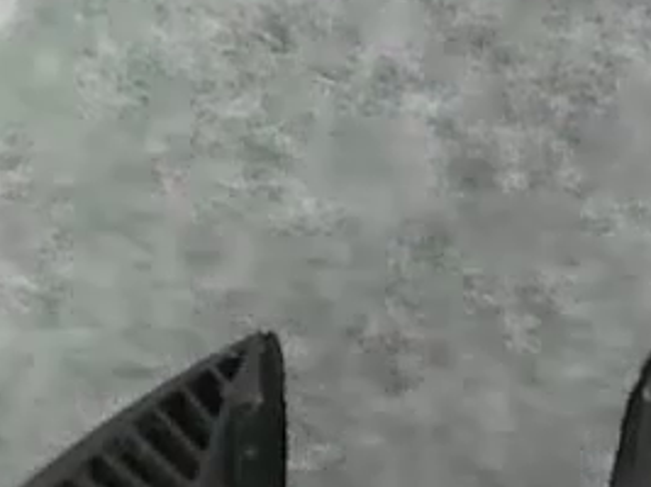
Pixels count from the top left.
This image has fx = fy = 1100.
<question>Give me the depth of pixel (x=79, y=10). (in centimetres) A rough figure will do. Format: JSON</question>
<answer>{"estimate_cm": 15}</answer>
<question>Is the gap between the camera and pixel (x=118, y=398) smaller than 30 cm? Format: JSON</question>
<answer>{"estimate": true}</answer>
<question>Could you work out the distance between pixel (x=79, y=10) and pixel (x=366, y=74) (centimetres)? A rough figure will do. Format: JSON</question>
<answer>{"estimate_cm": 4}</answer>
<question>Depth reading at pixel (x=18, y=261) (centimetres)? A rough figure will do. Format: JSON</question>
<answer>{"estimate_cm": 14}</answer>
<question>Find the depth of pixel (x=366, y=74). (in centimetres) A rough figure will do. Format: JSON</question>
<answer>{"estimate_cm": 15}</answer>
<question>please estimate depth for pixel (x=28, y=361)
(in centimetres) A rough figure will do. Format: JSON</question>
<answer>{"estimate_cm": 14}</answer>
